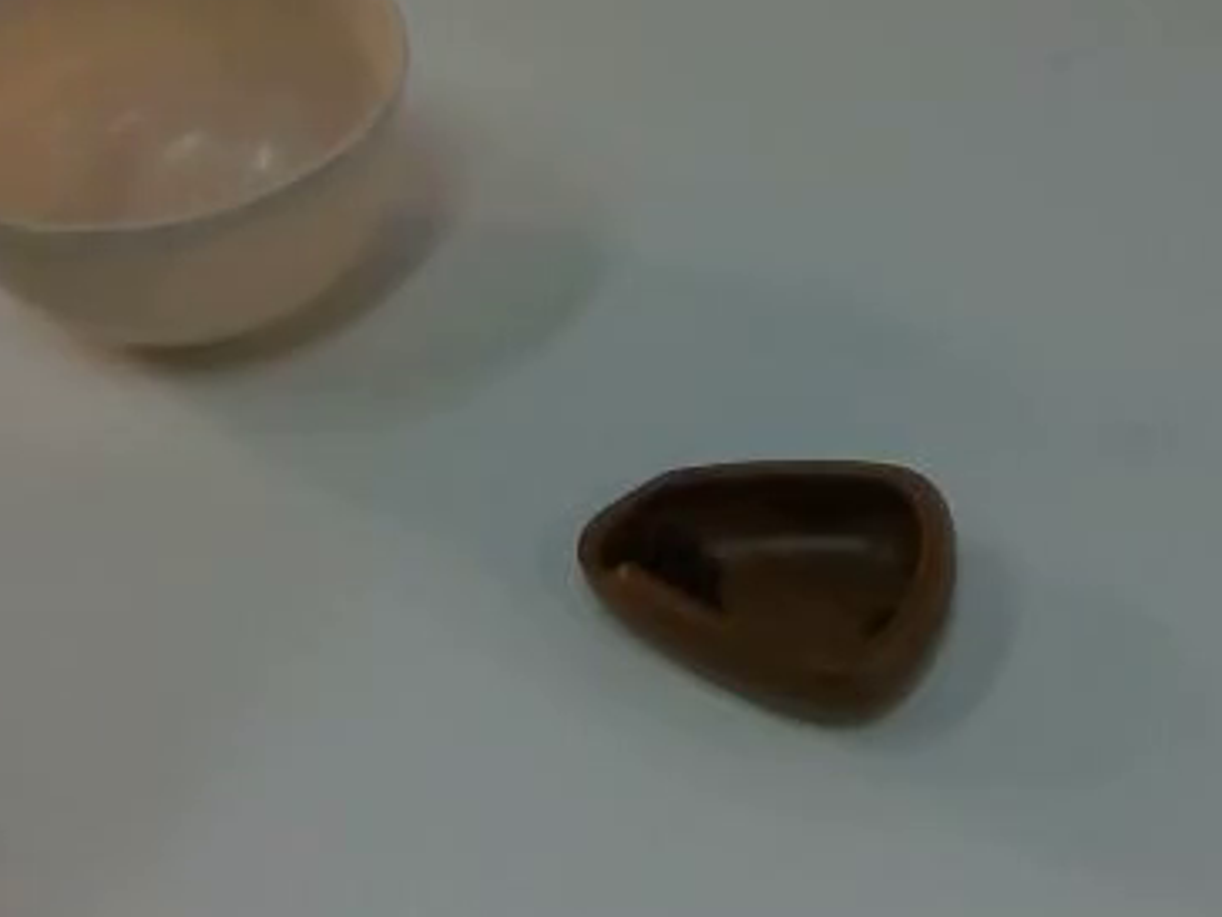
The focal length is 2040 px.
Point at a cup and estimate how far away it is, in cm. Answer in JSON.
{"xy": [770, 582], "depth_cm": 52.4}
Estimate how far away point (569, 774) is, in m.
0.492
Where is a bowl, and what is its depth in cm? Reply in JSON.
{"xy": [152, 136], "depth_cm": 64.3}
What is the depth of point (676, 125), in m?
0.665
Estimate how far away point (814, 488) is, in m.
0.522
